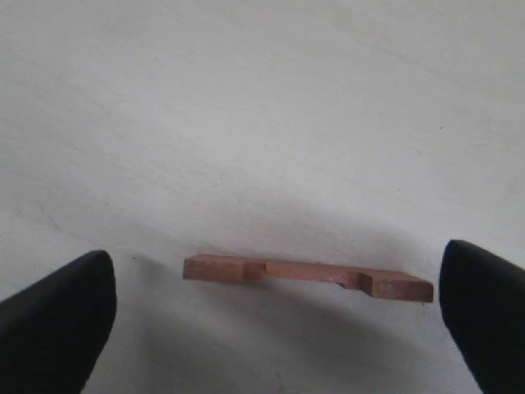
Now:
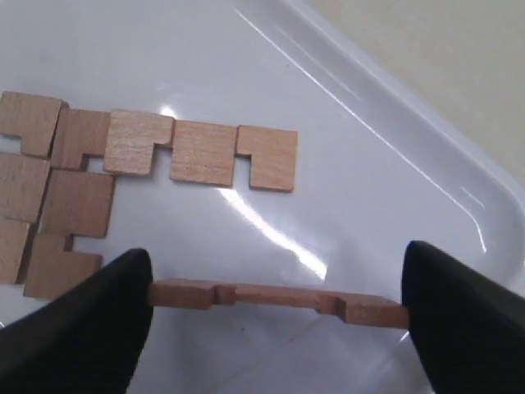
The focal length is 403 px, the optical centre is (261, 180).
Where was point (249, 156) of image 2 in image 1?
out of view
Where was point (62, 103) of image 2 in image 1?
out of view
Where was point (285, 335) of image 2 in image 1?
out of view
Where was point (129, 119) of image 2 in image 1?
out of view
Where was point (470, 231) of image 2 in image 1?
out of view
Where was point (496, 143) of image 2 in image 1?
out of view
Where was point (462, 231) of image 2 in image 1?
out of view
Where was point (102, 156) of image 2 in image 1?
out of view
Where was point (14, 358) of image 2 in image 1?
on the gripper
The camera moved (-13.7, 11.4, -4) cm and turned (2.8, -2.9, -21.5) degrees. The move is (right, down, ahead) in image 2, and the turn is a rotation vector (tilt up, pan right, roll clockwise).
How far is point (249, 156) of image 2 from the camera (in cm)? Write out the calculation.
Same point in image 1: out of view, so can't triangulate
Depth by eye ≈ 16.7 cm
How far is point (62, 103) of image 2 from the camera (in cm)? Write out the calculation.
Same point in image 1: out of view, so can't triangulate
Depth by eye ≈ 17.1 cm
